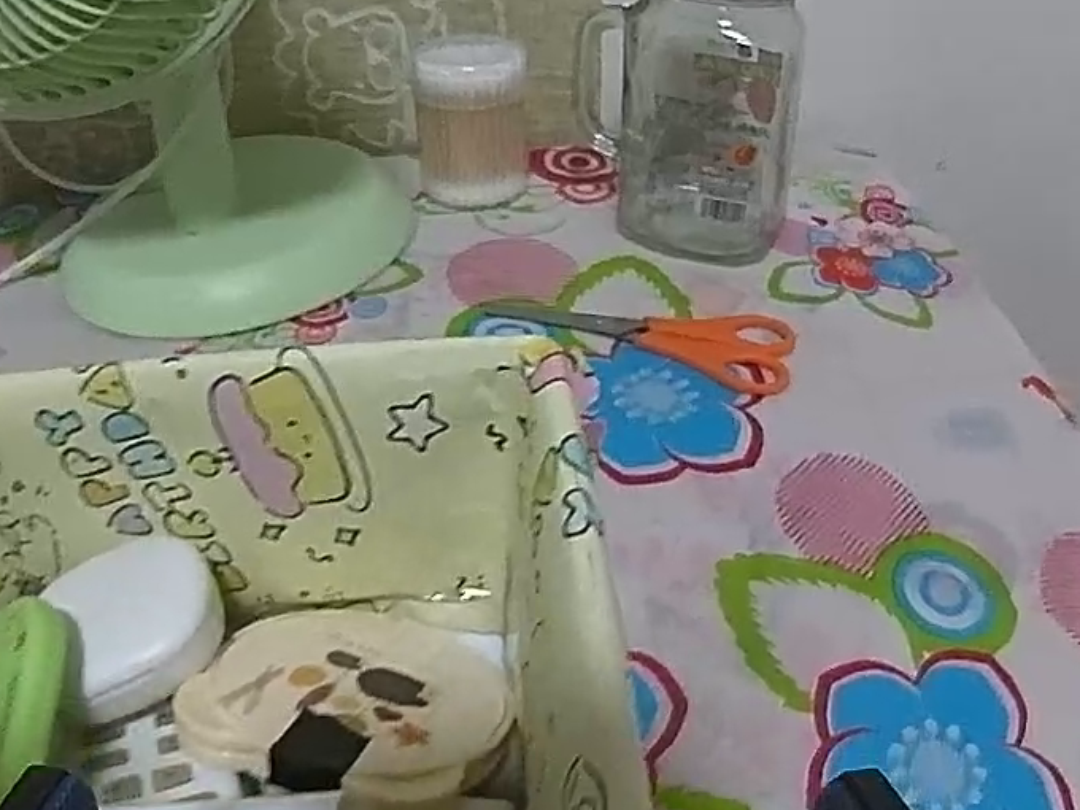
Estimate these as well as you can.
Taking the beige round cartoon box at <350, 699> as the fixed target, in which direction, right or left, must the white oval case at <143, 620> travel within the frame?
right
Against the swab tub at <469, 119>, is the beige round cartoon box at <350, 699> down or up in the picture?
down
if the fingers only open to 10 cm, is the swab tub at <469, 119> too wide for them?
No.
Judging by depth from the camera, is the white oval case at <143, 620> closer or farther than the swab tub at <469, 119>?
closer
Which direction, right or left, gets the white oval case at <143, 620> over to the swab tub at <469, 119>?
right
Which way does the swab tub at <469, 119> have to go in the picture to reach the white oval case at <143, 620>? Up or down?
down
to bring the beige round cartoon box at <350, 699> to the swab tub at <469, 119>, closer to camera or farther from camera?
farther
